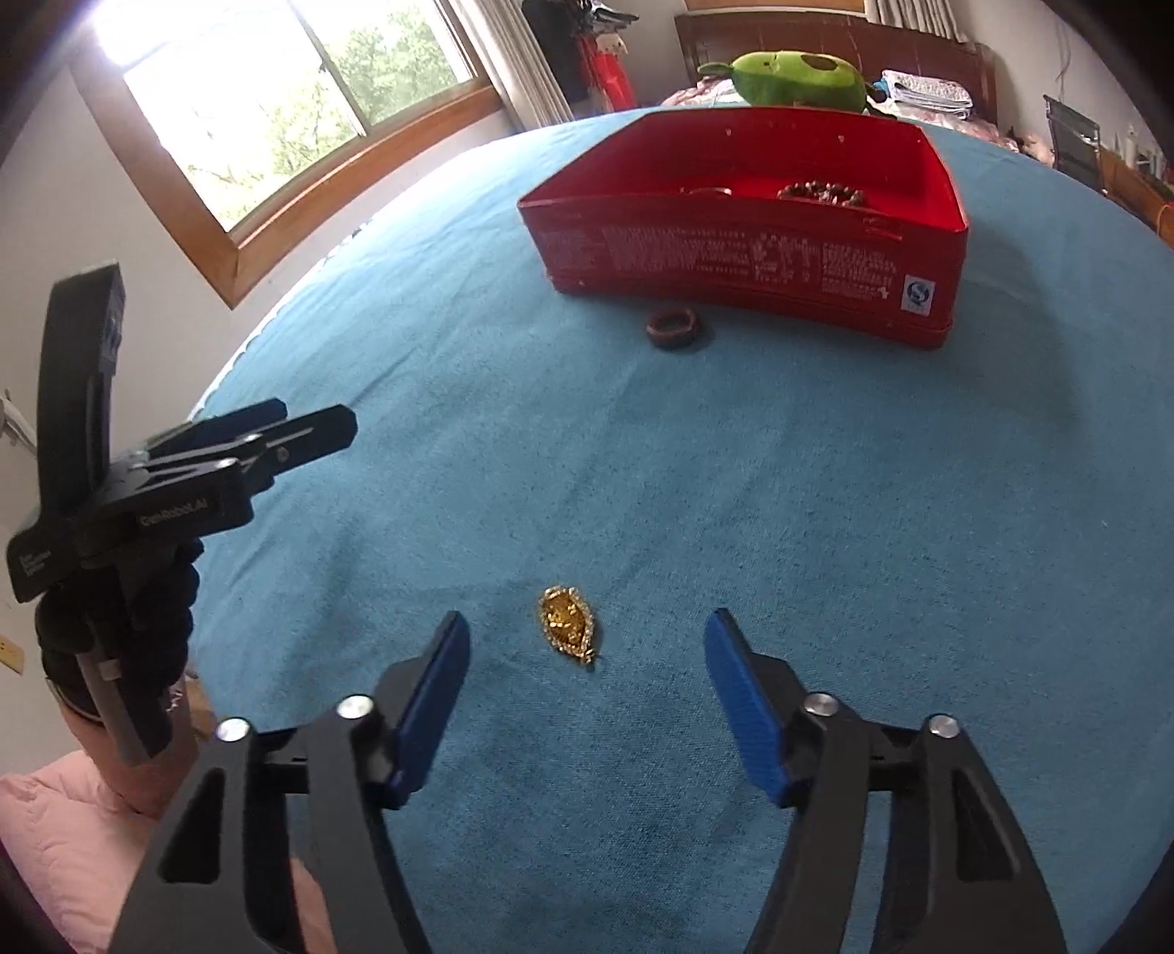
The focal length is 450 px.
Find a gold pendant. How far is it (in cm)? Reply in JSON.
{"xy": [567, 622], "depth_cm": 15.6}
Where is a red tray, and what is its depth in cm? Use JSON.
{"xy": [734, 250], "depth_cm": 18.4}
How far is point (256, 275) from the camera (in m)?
0.962
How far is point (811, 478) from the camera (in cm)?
15.6
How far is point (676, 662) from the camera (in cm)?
14.0
